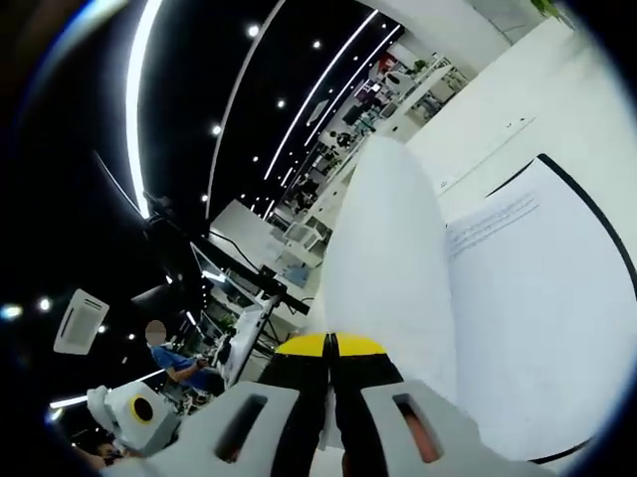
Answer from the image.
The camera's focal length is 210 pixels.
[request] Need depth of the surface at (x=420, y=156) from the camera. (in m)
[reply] It's about 0.59 m away.
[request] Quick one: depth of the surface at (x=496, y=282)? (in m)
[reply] It's 0.15 m away.
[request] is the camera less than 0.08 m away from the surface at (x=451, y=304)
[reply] no
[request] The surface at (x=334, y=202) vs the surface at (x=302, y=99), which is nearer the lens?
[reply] Should be the surface at (x=334, y=202).
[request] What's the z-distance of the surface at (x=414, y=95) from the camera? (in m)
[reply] Roughly 1.89 m from the viewpoint.
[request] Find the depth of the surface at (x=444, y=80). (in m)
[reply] Close to 2.95 m.
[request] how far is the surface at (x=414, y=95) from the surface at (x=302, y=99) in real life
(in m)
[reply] Approximately 3.27 m.
